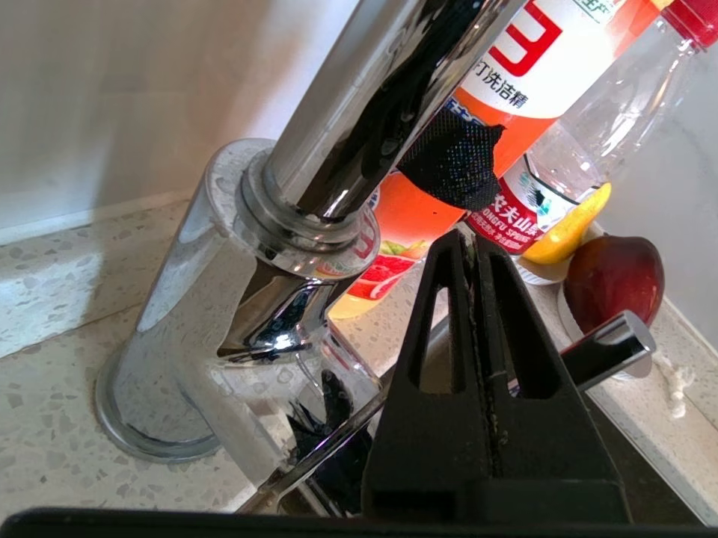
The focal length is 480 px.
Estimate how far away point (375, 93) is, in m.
0.091
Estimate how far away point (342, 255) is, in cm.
11.5
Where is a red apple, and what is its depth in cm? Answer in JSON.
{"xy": [615, 273], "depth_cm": 35.9}
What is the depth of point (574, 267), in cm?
38.2
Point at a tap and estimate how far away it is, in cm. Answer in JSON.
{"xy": [235, 367], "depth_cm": 12.1}
